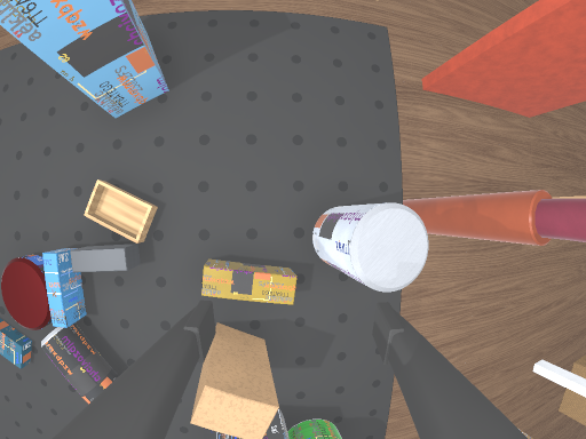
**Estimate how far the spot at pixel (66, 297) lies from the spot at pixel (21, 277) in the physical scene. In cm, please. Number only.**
7.0

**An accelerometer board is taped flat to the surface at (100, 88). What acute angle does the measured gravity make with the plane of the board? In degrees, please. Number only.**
0

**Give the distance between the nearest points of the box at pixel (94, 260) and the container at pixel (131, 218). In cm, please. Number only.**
0.5

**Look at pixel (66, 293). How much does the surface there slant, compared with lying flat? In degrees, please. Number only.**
89

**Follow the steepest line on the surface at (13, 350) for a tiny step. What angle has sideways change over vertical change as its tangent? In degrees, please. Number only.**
89

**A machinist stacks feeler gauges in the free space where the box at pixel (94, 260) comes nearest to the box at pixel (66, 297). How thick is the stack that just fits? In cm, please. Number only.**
1.3

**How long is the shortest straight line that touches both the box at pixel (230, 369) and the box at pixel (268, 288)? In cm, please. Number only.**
4.1

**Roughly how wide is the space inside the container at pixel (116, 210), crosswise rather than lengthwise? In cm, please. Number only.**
3.3

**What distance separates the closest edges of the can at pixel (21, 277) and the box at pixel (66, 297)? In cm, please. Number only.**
0.6

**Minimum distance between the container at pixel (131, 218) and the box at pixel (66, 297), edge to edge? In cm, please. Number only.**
4.2

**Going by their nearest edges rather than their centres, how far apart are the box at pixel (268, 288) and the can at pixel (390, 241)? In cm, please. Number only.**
3.2

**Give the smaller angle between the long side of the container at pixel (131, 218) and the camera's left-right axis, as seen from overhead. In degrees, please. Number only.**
24

